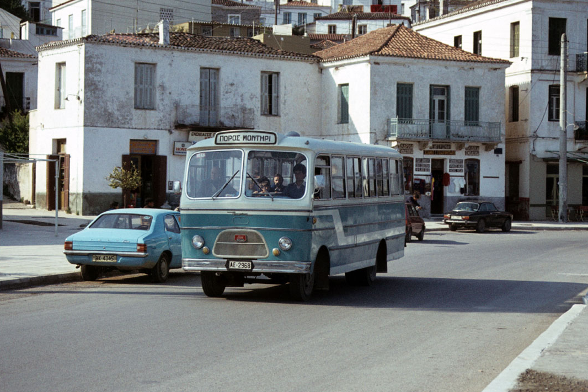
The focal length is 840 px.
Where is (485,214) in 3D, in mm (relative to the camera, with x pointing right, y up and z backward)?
(8654, -824, -37776)

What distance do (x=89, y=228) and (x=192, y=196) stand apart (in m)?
3.95

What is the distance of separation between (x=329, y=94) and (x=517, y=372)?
129 feet

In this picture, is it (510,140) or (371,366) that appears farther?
(510,140)

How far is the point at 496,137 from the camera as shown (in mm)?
46372

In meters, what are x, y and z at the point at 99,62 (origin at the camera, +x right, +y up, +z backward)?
(-9.29, 6.36, -39.95)

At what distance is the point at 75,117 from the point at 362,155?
27.2 m

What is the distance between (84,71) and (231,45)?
835 centimetres

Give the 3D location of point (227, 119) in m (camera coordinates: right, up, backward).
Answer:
(-3.45, 3.98, -43.46)

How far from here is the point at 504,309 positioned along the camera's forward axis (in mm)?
13596

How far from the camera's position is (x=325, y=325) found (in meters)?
11.4

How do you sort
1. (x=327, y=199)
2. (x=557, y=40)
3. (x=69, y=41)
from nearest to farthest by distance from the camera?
1. (x=327, y=199)
2. (x=69, y=41)
3. (x=557, y=40)

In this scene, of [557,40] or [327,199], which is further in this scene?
[557,40]

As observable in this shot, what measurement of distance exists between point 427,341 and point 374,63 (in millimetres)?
35132

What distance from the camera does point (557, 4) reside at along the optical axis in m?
48.0

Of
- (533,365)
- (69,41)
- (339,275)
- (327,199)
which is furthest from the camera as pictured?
(69,41)

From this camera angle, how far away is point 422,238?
31.9 meters

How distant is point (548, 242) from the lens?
31.1 metres

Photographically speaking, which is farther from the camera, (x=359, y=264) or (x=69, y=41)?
(x=69, y=41)

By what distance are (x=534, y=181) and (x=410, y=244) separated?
20.8 m

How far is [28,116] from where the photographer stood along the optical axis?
164 ft

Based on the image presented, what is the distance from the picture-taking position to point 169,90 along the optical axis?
4198cm

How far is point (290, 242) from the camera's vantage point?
13.2 metres
